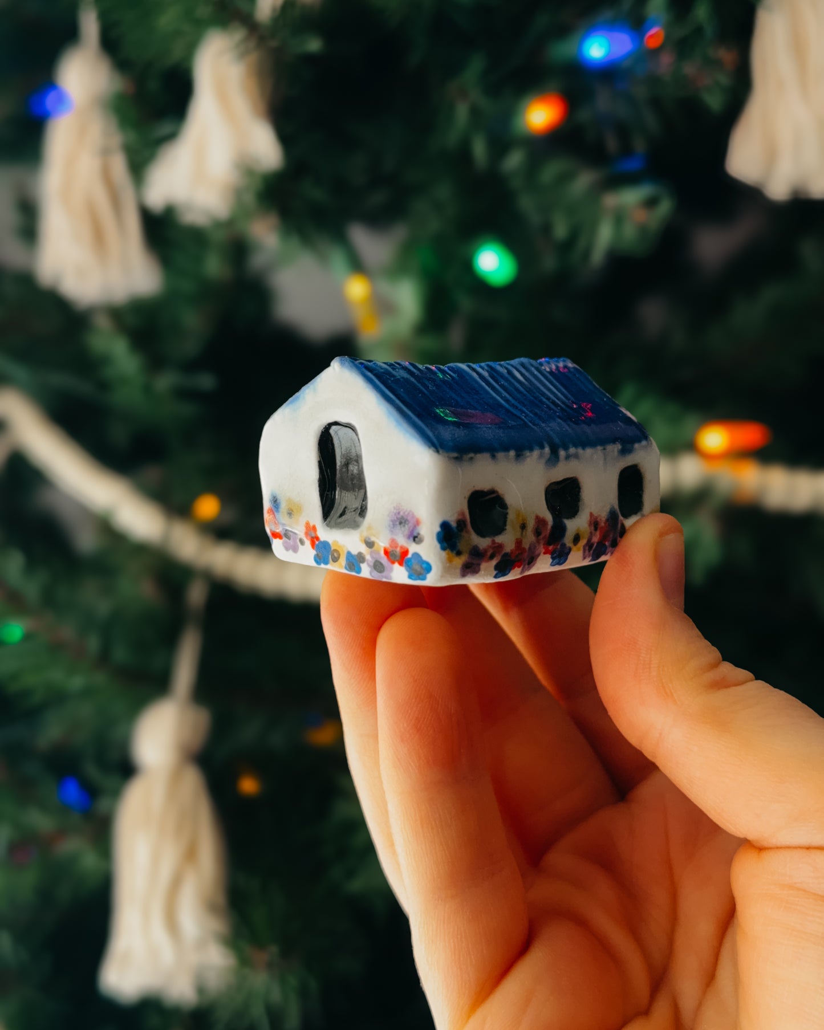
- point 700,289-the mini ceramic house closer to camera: the mini ceramic house
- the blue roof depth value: 17.5 centimetres
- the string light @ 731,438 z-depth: 25.7 centimetres
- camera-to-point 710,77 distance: 22.1 centimetres
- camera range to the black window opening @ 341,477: 17.5 centimetres
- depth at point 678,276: 32.6 centimetres
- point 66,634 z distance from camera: 25.4 centimetres
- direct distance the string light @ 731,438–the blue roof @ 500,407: 10.0 centimetres
